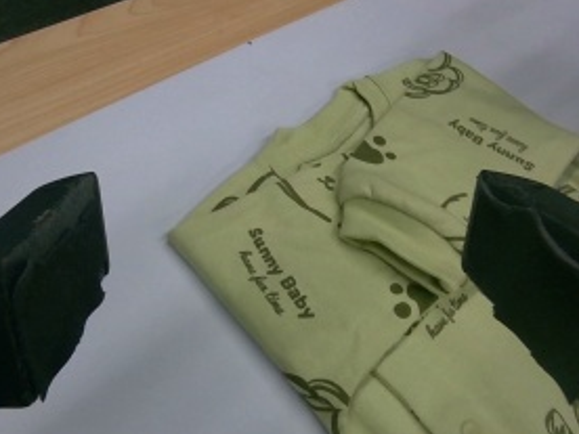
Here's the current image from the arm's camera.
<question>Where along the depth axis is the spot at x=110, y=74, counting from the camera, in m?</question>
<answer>Approximately 0.284 m.</answer>
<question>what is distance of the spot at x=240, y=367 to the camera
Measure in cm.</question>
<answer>Approximately 19.1 cm.</answer>
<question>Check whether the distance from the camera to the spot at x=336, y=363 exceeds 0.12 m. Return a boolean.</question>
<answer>True</answer>
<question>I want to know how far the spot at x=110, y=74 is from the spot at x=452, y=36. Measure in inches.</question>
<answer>Approximately 9.6 in.</answer>
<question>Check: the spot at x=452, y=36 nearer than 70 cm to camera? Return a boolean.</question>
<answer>True</answer>
